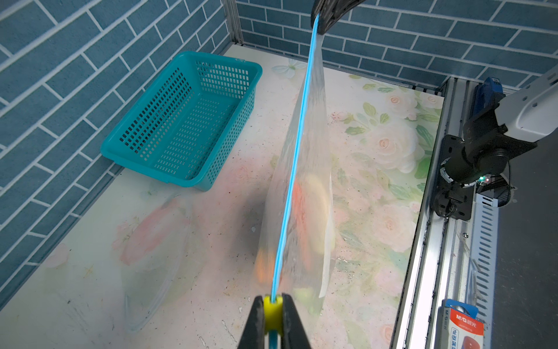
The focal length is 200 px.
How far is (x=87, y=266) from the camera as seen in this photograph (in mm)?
431

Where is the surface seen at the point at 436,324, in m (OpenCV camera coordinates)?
(0.285, 0.215, 0.335)

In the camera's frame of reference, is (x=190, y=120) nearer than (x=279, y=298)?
No

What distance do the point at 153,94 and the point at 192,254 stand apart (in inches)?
15.38

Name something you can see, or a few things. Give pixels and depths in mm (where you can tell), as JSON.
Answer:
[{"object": "clear bag", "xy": [314, 136]}, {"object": "yellow slider", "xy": [272, 314], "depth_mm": 79}]

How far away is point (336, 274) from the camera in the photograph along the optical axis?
1.253 ft

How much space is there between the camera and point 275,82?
62.0cm

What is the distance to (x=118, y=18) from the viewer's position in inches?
17.05

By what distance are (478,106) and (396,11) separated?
310mm

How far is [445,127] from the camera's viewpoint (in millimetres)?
497

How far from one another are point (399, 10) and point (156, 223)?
0.79m

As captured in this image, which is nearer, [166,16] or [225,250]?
[225,250]

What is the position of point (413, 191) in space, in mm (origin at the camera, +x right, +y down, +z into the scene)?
(319, 1, 437)

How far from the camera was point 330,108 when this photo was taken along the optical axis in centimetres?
55.6

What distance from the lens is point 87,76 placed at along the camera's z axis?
42.0 cm

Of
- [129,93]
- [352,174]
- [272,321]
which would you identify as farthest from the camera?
[129,93]

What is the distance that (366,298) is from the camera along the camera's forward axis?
0.36 m

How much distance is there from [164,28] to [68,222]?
1.737 ft
